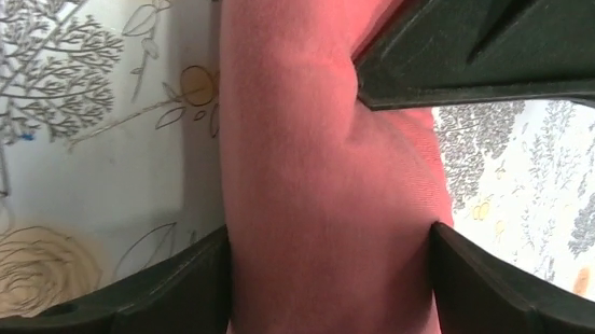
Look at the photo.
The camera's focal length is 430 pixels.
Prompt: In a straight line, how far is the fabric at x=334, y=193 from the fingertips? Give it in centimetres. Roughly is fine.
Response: approx. 4 cm

